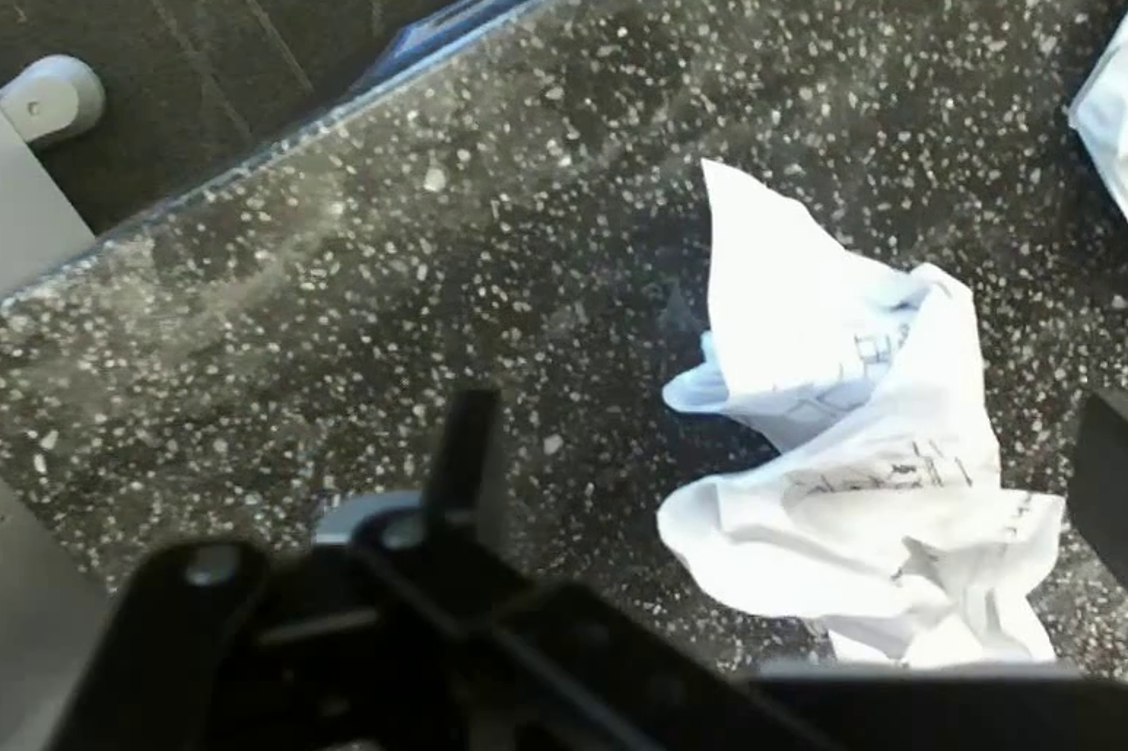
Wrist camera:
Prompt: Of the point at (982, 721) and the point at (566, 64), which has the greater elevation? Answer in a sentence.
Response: The one that's higher is the point at (982, 721).

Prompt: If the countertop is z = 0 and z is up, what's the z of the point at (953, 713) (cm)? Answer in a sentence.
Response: Relative to the countertop, the height of the point at (953, 713) is 17.5 cm.

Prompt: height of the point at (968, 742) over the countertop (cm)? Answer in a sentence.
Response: The point at (968, 742) is 17.7 cm above the countertop.

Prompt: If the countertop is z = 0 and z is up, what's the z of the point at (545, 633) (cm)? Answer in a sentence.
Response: Measured up from the countertop, the point at (545, 633) is at 16.8 cm.

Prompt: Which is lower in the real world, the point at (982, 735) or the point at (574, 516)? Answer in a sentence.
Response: Of the point at (982, 735) and the point at (574, 516), the point at (574, 516) is lower.

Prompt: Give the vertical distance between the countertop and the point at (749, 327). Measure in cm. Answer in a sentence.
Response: The point at (749, 327) is 3.3 cm above the countertop.

